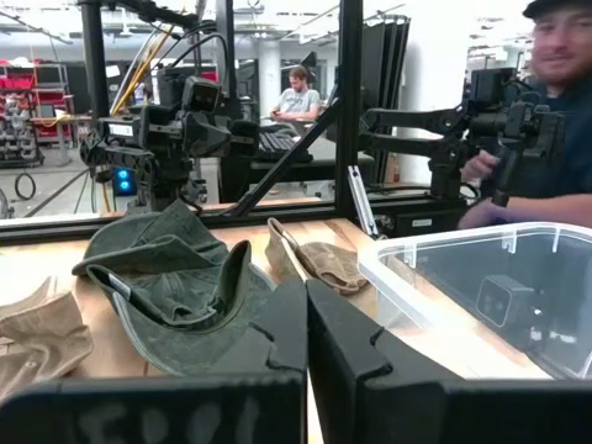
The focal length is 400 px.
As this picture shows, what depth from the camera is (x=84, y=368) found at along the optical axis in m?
0.362

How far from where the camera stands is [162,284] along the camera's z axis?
478 millimetres

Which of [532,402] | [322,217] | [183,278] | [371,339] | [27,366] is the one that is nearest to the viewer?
[532,402]

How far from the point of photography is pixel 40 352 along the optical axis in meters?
0.372

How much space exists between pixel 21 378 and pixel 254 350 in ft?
1.288

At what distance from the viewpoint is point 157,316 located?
0.412m

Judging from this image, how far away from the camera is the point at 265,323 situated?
7.6 cm

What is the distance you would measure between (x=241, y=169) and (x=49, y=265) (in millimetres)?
563

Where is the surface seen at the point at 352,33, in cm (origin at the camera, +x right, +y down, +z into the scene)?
(10.4, -35.3, 75.5)

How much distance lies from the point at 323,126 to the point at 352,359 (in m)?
0.725

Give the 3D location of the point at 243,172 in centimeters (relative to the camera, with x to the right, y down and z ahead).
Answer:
(-14.0, -13.1, 104.6)

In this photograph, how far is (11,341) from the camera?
378 mm

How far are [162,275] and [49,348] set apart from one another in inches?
5.98

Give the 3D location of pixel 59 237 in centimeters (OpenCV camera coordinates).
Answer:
(-40.4, 2.6, 65.5)

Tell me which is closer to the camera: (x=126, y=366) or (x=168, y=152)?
(x=126, y=366)

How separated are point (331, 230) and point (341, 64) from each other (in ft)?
1.029

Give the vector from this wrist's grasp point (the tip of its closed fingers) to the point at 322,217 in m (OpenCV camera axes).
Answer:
(0.048, -0.028, 0.688)

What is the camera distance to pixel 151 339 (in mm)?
381

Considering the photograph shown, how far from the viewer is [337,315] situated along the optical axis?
0.269ft

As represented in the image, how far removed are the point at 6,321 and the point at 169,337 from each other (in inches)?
6.06

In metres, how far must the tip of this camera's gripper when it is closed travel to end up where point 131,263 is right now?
0.420

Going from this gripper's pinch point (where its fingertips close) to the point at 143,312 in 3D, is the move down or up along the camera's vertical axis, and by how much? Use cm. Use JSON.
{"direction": "down", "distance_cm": 7.8}

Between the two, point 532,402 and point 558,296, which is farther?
point 558,296

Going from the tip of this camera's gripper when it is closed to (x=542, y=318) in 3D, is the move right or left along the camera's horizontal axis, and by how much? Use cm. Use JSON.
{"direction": "right", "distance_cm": 24.4}

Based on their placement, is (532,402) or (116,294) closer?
(532,402)

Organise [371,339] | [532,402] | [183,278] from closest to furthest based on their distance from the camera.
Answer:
[532,402] < [371,339] < [183,278]

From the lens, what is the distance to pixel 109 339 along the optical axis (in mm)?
406
